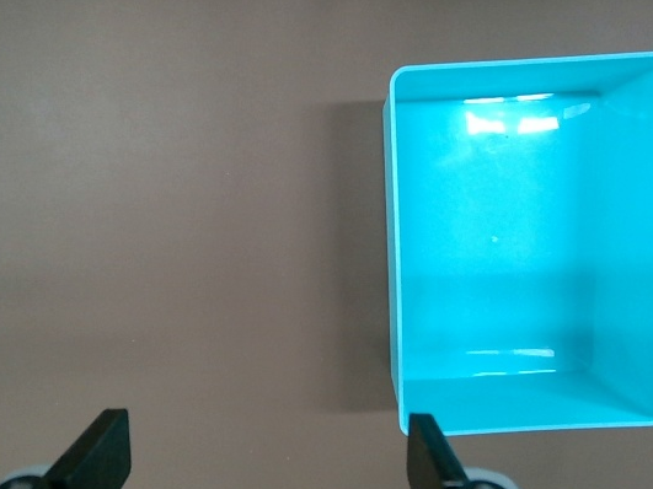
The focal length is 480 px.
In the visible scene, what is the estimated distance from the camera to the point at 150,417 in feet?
1.700

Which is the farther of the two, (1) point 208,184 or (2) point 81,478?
(1) point 208,184

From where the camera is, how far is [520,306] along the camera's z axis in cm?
51.7

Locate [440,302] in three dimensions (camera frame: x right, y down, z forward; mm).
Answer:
(122, 62, 514)

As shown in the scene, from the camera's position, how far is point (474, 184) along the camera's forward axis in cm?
49.9

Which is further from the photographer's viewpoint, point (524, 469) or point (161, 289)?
point (524, 469)

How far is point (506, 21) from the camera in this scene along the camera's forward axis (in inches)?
18.85

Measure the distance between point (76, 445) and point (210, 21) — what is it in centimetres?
44.5

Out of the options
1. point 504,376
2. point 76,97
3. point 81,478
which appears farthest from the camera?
point 504,376

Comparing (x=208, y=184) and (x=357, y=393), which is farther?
(x=357, y=393)

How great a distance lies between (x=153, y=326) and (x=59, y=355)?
0.364 feet

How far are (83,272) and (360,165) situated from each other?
31.5 centimetres

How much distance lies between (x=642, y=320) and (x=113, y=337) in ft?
1.726

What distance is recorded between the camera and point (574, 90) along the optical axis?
0.477 metres

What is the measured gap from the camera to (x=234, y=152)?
1.590 ft

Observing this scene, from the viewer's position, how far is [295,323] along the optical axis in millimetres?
511

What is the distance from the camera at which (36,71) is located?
0.466 m

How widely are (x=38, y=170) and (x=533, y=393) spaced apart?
21.85 inches

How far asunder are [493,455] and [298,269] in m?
0.305

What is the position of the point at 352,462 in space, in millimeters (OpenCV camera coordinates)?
(29, 247, 534)

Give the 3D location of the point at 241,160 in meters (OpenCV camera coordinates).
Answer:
(-0.087, -0.086, 0.486)

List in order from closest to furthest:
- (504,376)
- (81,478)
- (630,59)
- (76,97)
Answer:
(81,478), (630,59), (76,97), (504,376)

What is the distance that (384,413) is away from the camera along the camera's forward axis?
0.528 meters
